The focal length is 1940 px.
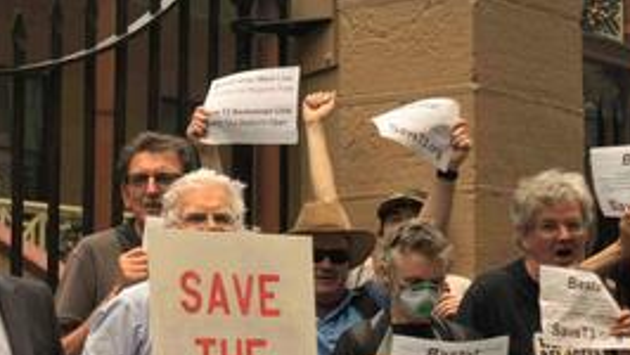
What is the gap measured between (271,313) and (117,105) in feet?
5.34

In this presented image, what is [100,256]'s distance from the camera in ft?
18.9

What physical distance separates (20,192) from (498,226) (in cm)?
189

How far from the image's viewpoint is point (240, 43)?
6.73m

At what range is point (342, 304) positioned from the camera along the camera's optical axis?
605 cm

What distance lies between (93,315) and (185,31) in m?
1.35

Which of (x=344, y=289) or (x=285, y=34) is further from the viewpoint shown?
(x=285, y=34)

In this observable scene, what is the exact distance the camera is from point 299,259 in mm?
5077

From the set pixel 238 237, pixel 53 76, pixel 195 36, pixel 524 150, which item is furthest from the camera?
pixel 195 36

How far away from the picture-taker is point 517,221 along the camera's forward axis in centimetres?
621

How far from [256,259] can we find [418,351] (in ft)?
2.16

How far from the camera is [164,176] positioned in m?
5.76

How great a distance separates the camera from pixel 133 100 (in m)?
21.1

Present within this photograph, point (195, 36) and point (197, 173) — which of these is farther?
point (195, 36)

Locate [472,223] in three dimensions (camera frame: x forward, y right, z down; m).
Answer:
(6.88, 0.55, 0.16)

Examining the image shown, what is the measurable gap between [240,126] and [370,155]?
1.02 meters

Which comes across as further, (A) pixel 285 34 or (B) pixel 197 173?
(A) pixel 285 34

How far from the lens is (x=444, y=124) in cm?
643

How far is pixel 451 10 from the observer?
700cm

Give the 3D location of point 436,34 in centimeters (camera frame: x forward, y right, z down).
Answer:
(701, 44, -51)

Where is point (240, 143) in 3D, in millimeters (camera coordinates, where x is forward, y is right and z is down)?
(6197, -238, -110)

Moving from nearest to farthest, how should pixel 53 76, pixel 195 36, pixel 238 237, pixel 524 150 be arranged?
pixel 238 237 < pixel 53 76 < pixel 524 150 < pixel 195 36

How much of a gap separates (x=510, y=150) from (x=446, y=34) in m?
0.48
